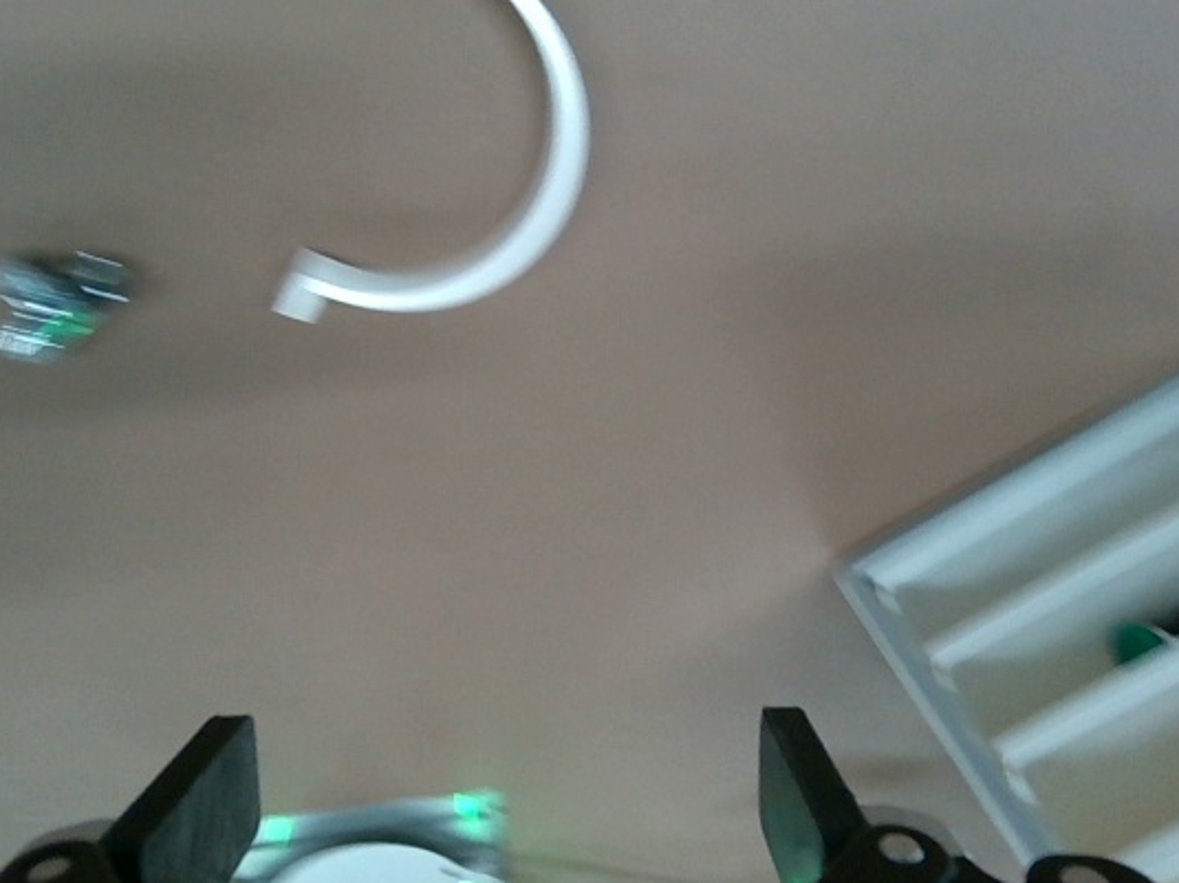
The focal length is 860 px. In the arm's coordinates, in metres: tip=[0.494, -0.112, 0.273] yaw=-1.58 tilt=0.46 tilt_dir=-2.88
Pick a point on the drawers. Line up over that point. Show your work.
Drawers: pixel (1091, 578)
Where the gripper would land: (461, 242)
Gap right in the image ≈ 0.312 m
Gap up in the image ≈ -0.171 m
Image right, in the arm's axes = (cos(yaw), sin(yaw)) = (cos(-1.58), sin(-1.58)) = (-0.009, -1.000)
Image up, in the arm's axes = (-sin(yaw), cos(yaw)) = (1.000, -0.009)
Move = gap right × image right + gap up × image up = 0.312 × (-0.009, -1.000) + (-0.171) × (1.000, -0.009) = (-0.174, -0.310) m
Target = tip + move = (0.494, -0.112) + (-0.174, -0.310) = (0.320, -0.422) m
Length of the move = √((-0.174)² + (-0.310)²) = 0.355 m
Lined up before moving (within 0.02 m)? 0.355 ≥ 0.02, so no
